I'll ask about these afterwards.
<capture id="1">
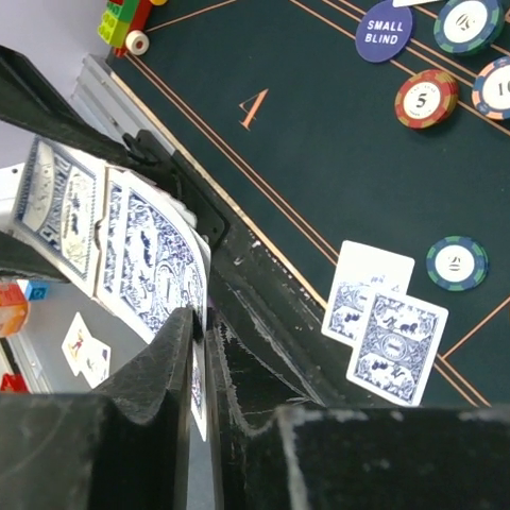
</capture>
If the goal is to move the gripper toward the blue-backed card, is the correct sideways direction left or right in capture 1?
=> right
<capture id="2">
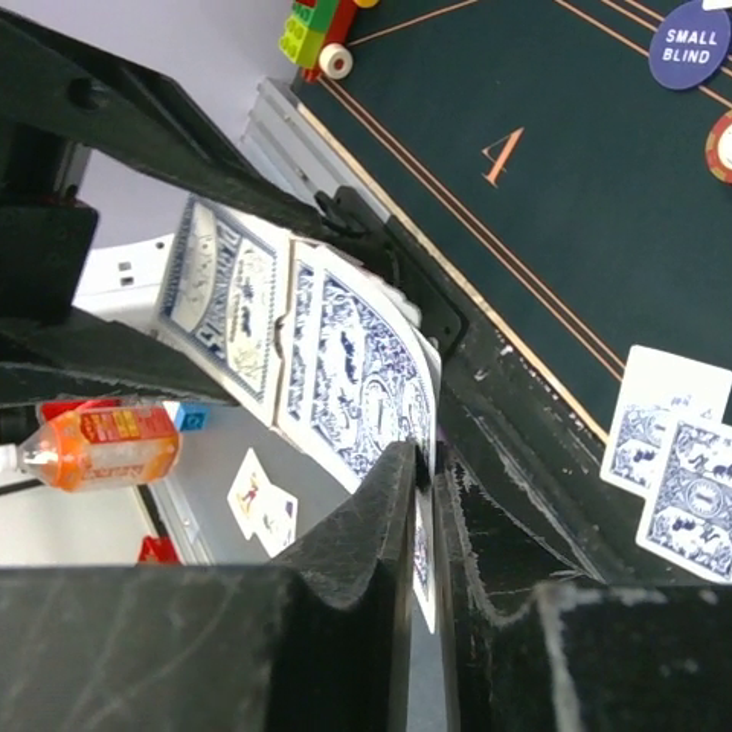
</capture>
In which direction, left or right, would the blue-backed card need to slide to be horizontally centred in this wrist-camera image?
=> left
